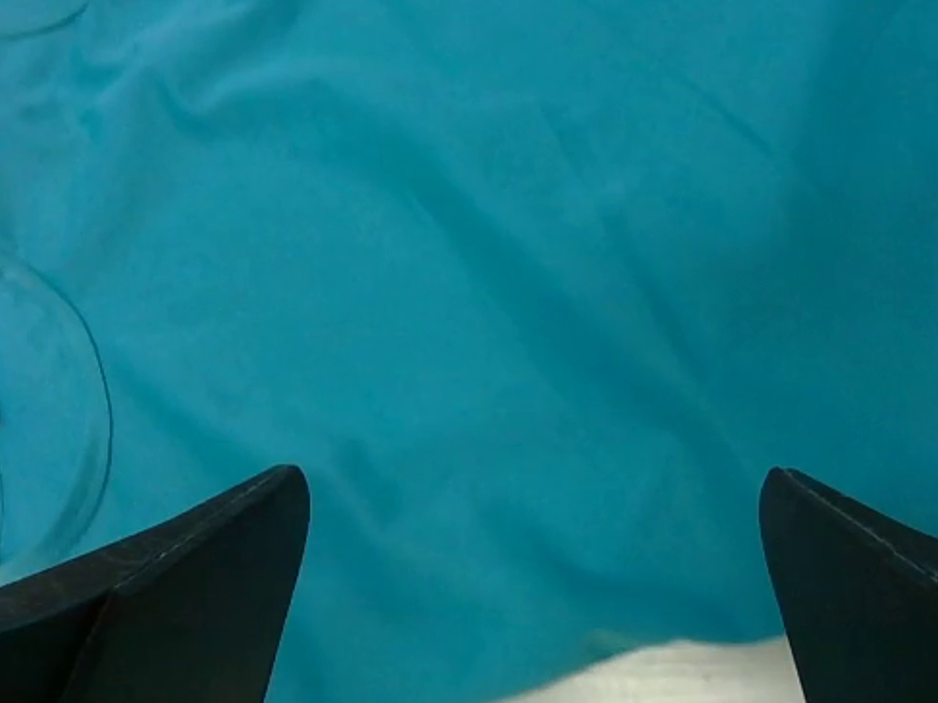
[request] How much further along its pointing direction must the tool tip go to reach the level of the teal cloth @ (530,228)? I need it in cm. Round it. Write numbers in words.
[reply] seventeen centimetres
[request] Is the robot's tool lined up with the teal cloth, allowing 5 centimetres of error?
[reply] no
